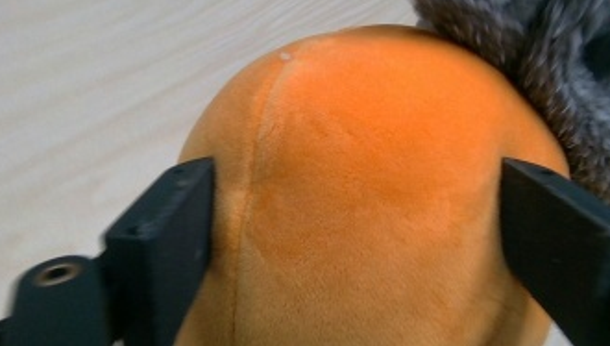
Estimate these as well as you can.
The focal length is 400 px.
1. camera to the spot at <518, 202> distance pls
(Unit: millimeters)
about 84 mm
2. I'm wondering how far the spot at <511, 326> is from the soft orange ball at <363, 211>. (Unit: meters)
about 0.042 m
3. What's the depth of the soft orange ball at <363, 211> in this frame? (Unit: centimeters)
about 8.3 cm
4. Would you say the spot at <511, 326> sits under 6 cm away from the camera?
no
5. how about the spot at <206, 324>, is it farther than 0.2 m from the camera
no
